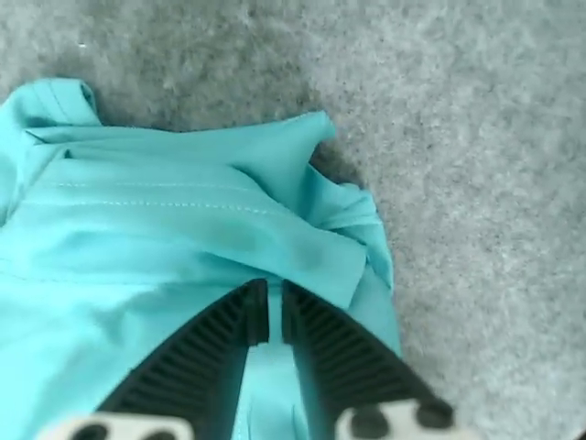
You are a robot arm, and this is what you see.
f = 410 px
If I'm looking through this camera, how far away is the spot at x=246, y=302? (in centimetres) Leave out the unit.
11.8

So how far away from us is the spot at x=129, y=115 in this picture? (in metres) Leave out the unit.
0.162

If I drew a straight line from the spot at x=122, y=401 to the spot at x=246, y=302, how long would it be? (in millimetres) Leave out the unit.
44

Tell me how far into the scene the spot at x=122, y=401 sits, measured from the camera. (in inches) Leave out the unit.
3.2

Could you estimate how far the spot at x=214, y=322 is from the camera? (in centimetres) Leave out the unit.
10.9

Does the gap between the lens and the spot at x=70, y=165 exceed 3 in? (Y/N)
Y

